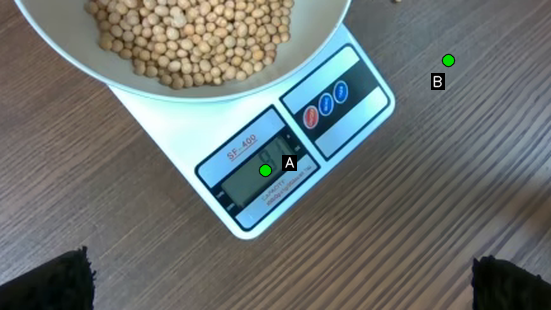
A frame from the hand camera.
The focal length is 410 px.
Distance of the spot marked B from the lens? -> ~0.325 metres
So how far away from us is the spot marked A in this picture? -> ~0.275 metres
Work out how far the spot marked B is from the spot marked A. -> ~0.178 metres
